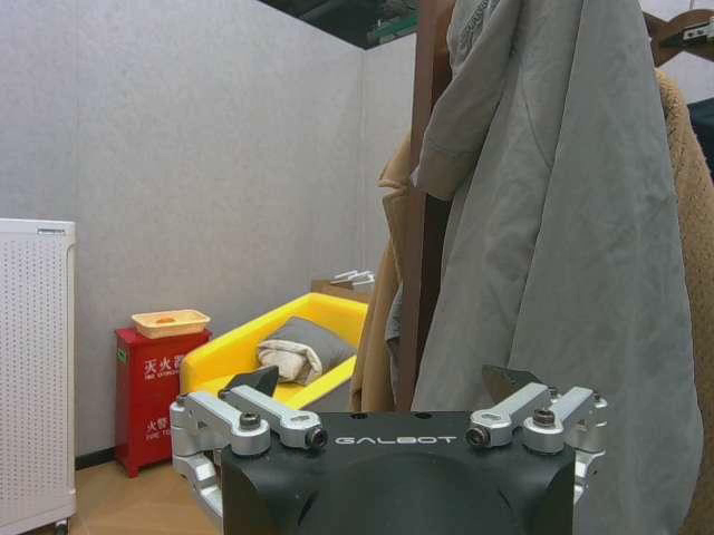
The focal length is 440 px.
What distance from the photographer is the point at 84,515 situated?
1.553 m

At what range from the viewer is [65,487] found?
4.809 feet

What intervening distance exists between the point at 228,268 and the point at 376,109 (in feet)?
4.208

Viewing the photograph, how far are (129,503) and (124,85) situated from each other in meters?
1.660

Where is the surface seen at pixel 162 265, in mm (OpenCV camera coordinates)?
(-907, -37, 2002)

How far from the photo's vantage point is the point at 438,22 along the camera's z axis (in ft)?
1.418

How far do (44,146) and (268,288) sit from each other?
46.48 inches

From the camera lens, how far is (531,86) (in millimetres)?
277

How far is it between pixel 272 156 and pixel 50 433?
1563mm

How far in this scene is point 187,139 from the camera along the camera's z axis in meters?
2.013

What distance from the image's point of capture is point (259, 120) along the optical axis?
7.370 feet

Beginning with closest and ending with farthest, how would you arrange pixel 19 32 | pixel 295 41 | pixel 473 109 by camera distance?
pixel 473 109 → pixel 19 32 → pixel 295 41

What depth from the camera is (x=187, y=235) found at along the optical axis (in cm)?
206.7

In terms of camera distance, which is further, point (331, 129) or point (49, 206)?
point (331, 129)

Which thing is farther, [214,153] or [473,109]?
[214,153]

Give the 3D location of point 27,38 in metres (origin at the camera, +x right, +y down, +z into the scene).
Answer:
(-1.206, -0.853, 1.572)

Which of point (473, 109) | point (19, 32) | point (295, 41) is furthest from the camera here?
point (295, 41)

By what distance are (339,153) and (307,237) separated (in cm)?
54.8

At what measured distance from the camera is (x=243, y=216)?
7.404ft

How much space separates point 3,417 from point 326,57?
221.8 cm

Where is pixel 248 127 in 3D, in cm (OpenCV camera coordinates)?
(-56.6, -74.0, 220.9)

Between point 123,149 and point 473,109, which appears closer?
point 473,109

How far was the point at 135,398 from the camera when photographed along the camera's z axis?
5.828 ft
